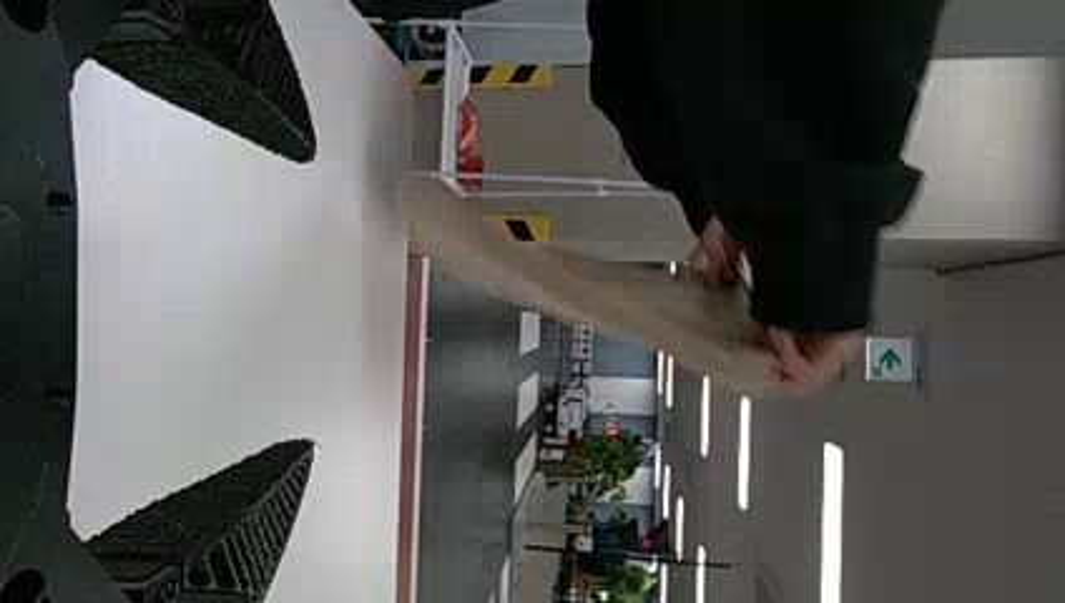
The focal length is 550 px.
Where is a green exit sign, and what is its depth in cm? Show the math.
Position in the image: (892, 360)
Edges: (865, 359), (913, 359)
Size in pixels = 913 - 865 = 48 px
Actual size: about 23.6 cm
Depth = focal length * actual size / size in pixels = 550 * 23.6 / 48 = 270.4 cm
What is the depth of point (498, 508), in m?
5.662
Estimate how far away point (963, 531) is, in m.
2.449
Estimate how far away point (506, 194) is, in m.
2.096
